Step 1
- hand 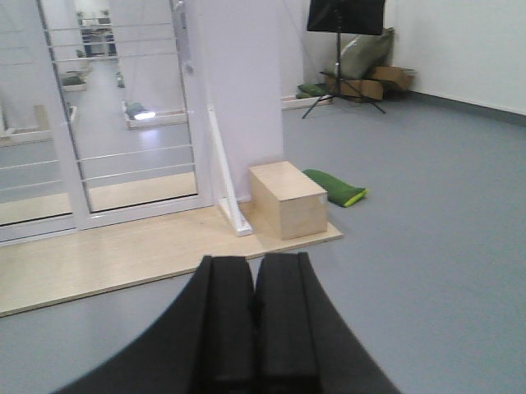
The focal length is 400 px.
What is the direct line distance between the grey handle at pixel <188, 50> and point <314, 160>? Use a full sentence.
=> A straight line from the grey handle at pixel <188, 50> to point <314, 160> would be 4.7 feet long.
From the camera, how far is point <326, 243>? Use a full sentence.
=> The camera sees point <326, 243> at a depth of 6.1 feet.
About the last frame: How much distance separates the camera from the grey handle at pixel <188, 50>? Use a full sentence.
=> From the lens, the grey handle at pixel <188, 50> is about 5.7 feet away.
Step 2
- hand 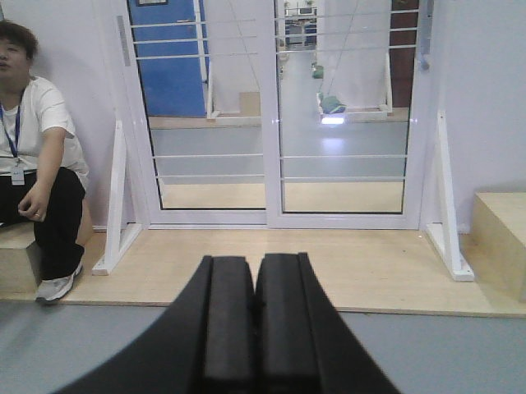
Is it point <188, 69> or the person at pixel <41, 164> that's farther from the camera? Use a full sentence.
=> From the camera's viewpoint, the farther of point <188, 69> and the person at pixel <41, 164> is point <188, 69>.
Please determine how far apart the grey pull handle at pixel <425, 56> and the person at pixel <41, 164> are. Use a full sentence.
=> The segment joining the grey pull handle at pixel <425, 56> and the person at pixel <41, 164> has a length of 5.0 feet.
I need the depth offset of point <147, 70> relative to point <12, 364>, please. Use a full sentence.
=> Behind point <12, 364>, at a greater camera distance, sits point <147, 70>, by 1.7 feet.
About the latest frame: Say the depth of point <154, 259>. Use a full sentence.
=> From the lens, point <154, 259> is about 5.9 feet away.
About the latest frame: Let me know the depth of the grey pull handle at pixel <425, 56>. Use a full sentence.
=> The grey pull handle at pixel <425, 56> has a depth from the camera of 5.3 feet.
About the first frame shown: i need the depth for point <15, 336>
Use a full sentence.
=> The camera sees point <15, 336> at a depth of 4.7 feet.
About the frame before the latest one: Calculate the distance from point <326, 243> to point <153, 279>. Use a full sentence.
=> In the real scene, point <326, 243> and point <153, 279> are separated by 2.5 feet, point to point.
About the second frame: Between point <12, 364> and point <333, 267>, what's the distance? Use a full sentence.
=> distance from point <12, 364> to point <333, 267> is roughly 3.8 feet
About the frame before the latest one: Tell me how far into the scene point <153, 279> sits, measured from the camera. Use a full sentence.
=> The distance between the camera and point <153, 279> comes out to 5.4 feet.
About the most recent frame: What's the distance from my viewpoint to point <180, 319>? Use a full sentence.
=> As far as I can tell, point <180, 319> is 0.3 feet from the camera.
